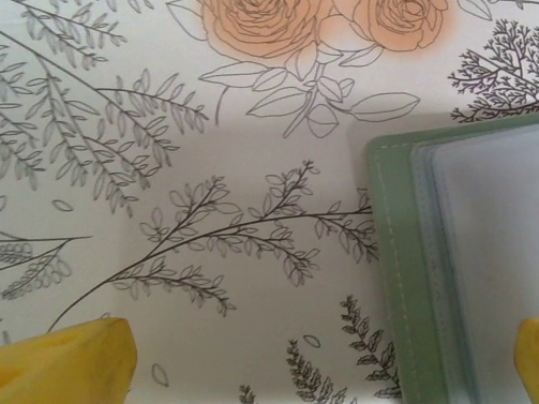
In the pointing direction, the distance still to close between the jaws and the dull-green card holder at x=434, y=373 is 1.2 cm.
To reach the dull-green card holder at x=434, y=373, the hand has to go right.
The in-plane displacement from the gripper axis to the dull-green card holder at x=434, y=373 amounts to 2.7 cm right and 2.7 cm down.
